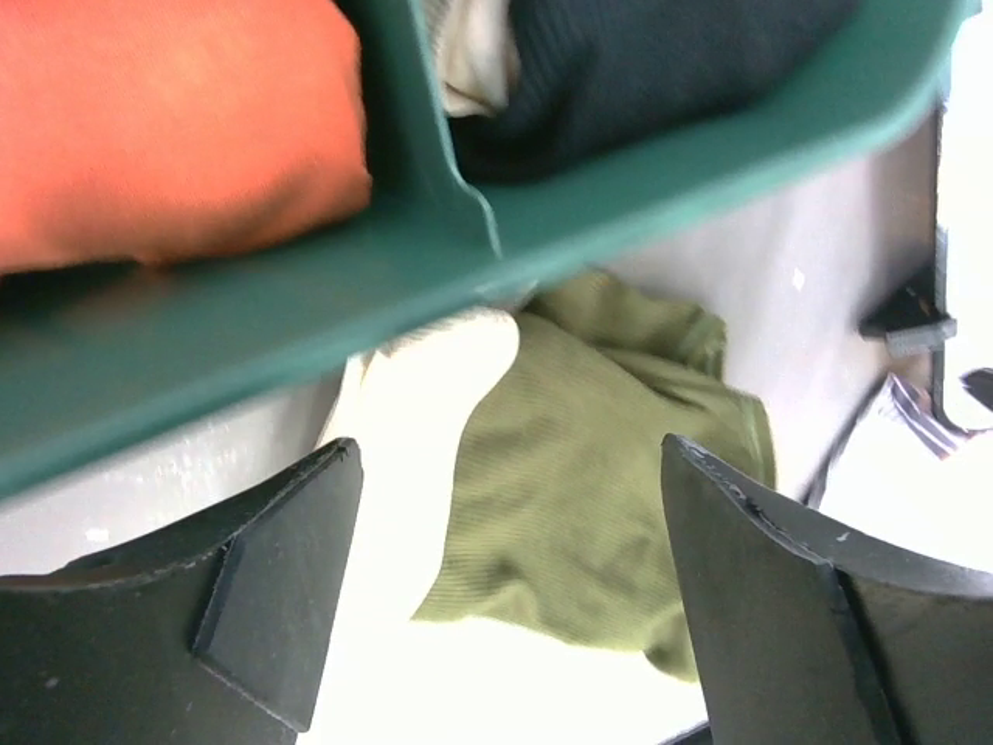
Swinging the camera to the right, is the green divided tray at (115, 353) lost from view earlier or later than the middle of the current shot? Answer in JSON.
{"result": "earlier"}
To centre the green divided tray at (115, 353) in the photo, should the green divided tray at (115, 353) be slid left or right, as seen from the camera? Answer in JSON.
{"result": "right"}
